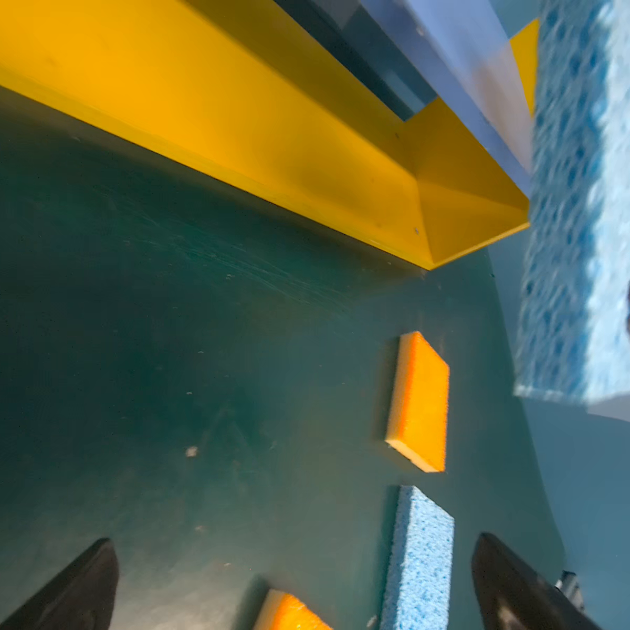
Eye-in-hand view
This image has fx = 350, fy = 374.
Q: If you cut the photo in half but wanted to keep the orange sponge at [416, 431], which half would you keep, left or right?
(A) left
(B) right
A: B
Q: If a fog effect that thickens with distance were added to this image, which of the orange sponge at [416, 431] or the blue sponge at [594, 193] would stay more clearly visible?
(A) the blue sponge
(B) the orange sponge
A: A
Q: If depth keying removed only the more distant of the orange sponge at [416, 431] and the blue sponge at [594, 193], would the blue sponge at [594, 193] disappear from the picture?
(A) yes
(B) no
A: B
